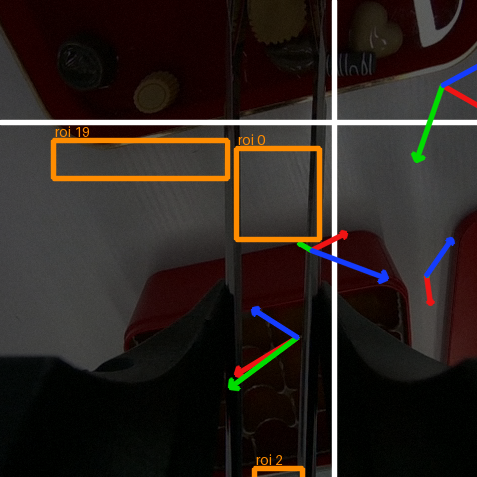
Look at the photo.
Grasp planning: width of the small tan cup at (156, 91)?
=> The estimated width of the small tan cup at (156, 91) is 0.7 in.
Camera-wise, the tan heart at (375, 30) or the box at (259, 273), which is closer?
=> Between the box at (259, 273) and the tan heart at (375, 30), the nearer to the camera turns out to be the tan heart.
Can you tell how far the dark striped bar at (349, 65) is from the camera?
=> Seen from the camera, the dark striped bar at (349, 65) lies at a depth of 7.9 in.
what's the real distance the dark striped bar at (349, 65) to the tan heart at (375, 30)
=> Taking depth into account, the dark striped bar at (349, 65) and the tan heart at (375, 30) are 0.8 in apart.
